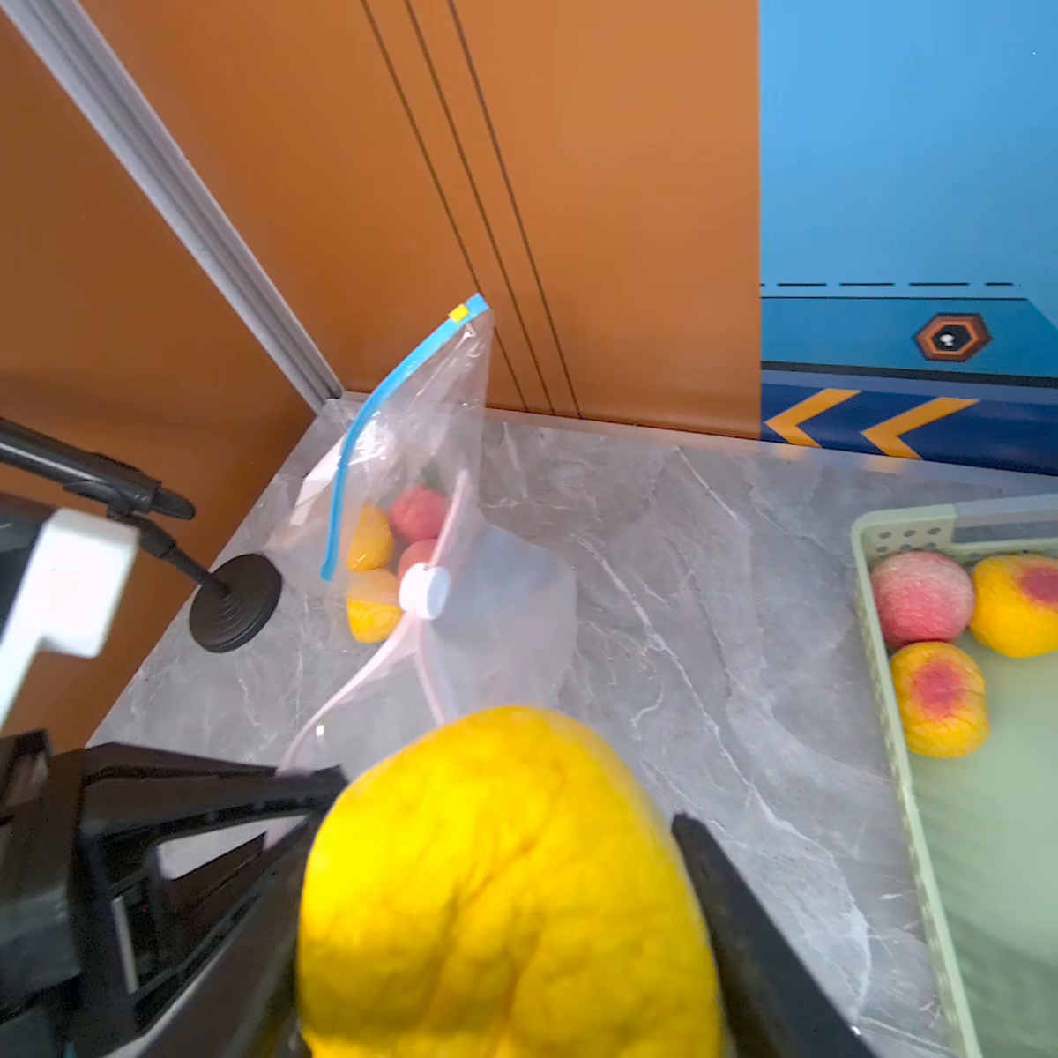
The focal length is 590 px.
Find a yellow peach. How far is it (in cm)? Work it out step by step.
Location: (505, 896)
Opposite edges: (303, 882), (689, 882)
Apparent span = 689 - 303 = 386 px
Physical span ~ 4.8 cm
Distance = focal length * physical span / apparent span = 590 * 4.8 / 386 = 7.3 cm
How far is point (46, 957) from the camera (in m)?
0.130
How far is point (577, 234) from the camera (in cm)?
51.6
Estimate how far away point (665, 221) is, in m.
0.472
